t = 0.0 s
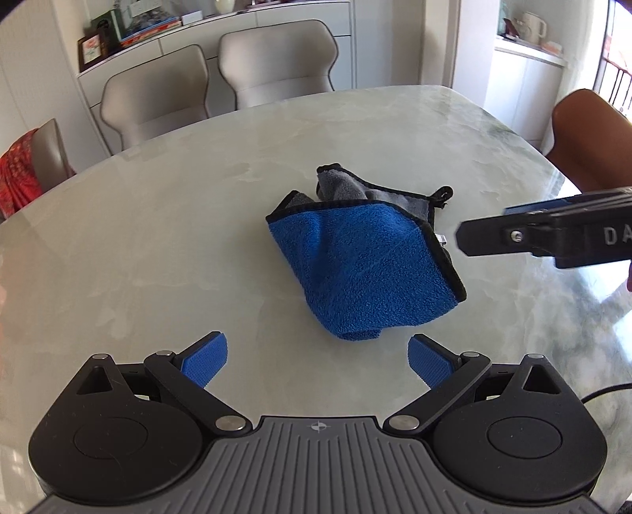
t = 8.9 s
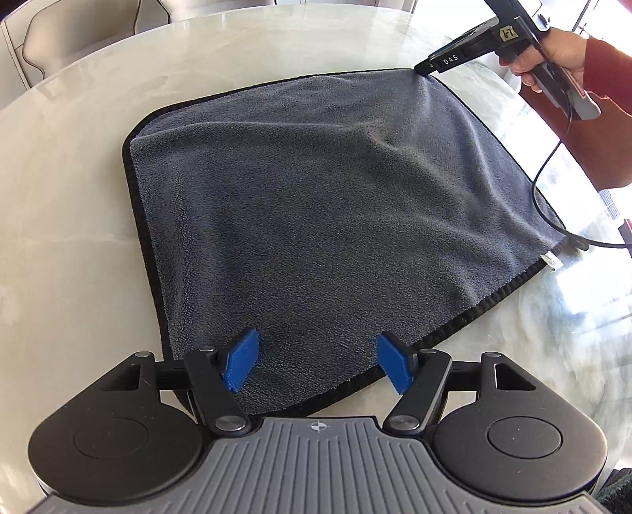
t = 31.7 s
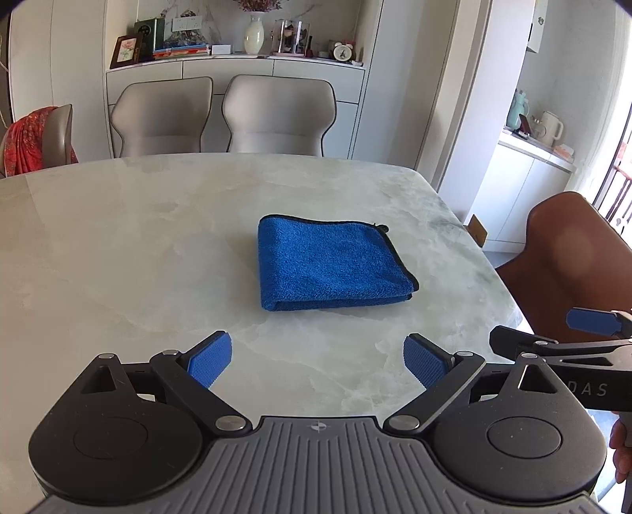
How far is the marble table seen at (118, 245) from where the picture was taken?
about 36.3 cm
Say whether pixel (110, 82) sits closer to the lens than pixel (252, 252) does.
nope
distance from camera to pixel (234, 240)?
about 40.9 cm
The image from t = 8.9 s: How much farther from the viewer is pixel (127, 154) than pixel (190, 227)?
about 2.6 cm
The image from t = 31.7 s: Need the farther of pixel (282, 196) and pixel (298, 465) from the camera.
pixel (282, 196)
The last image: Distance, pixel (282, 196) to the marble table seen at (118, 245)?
about 29.1 cm
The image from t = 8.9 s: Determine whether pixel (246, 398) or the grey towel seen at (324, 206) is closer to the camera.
pixel (246, 398)
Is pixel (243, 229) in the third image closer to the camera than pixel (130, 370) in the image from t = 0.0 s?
nope
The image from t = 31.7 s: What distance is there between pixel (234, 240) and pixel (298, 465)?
about 38.8 cm
